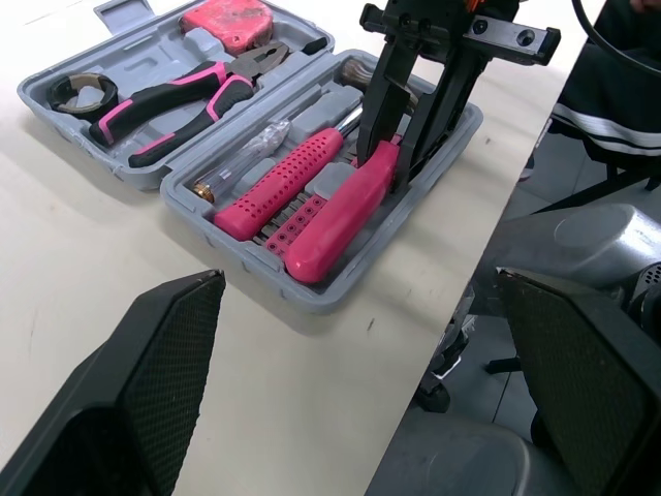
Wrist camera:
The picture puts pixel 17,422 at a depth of 17.0 cm.
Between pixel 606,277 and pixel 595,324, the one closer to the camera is pixel 595,324.
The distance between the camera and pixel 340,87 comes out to 29.6 cm.
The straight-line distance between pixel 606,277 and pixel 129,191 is 35.3 cm.
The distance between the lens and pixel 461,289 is 22.1 cm.
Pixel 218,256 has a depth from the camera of 21.9 cm.
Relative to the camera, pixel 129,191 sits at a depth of 24.1 cm.
